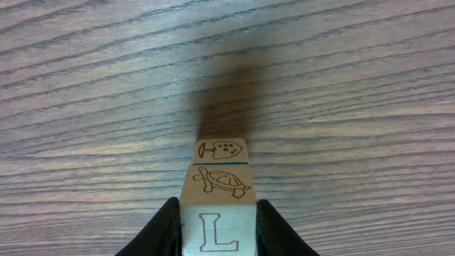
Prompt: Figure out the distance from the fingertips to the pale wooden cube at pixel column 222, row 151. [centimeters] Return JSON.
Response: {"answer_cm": 3.9}

